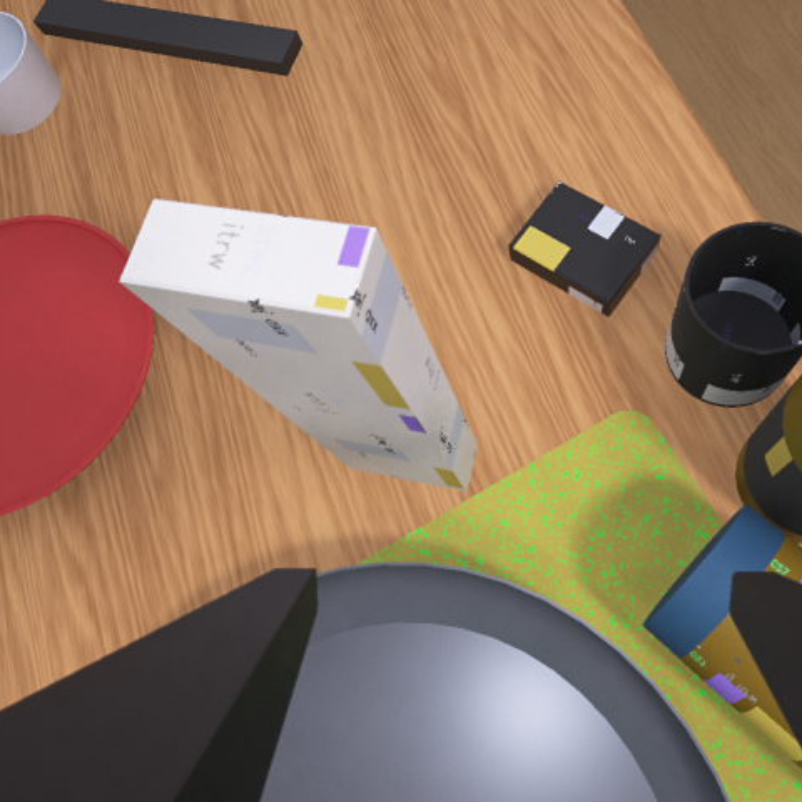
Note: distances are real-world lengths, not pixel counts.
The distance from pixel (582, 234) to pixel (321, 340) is 18.1 centimetres.
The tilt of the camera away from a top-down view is 23°.
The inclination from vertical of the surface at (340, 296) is 89°.
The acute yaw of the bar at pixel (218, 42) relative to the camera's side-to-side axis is 20°.
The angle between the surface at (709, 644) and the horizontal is 46°.
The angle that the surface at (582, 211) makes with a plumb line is 90°.
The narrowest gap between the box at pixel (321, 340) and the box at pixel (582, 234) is 7.7 centimetres.
